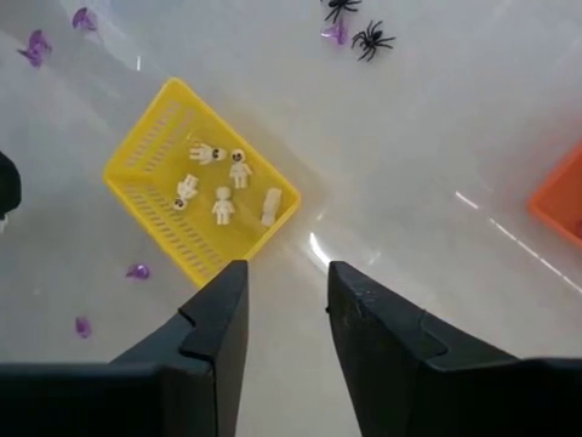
### How far does pixel 85,157 lie from the point of view of this shot?
about 41 cm

### Quick one: depth of pixel 357,361?
about 9 cm

### Camera-to-pixel 109,79 range?
about 40 cm

### Work out how far pixel 167,62 is from the camera's viewpoint.
about 38 cm

### If I'm looking through this camera, how far away is pixel 485,245?
about 32 cm

### I'm trying to figure out if pixel 216,414 or pixel 269,155 is closer to the camera. Which?
pixel 216,414

### Based on this photo, what's the distance between pixel 269,155 and pixel 85,157?
about 21 cm

